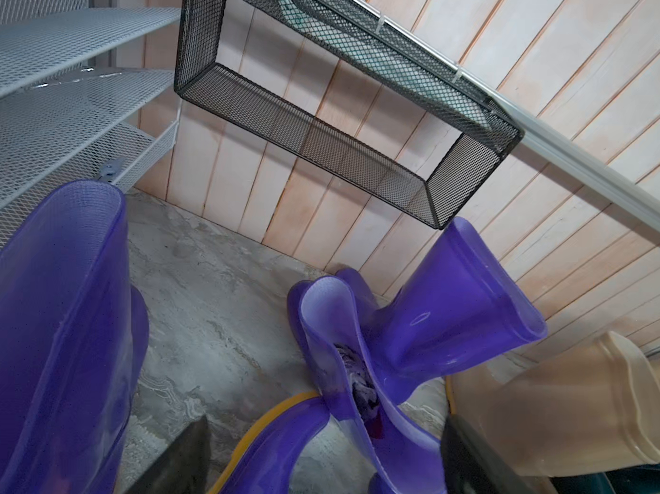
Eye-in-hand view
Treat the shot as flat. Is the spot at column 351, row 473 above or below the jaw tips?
below
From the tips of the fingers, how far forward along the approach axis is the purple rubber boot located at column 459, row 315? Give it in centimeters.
23.8 centimeters
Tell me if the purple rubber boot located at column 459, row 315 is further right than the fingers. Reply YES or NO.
YES
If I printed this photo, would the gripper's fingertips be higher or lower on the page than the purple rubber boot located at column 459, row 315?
lower
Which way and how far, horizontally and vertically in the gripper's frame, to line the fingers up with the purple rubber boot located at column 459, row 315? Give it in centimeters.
15.6 centimeters right and 14.5 centimeters down
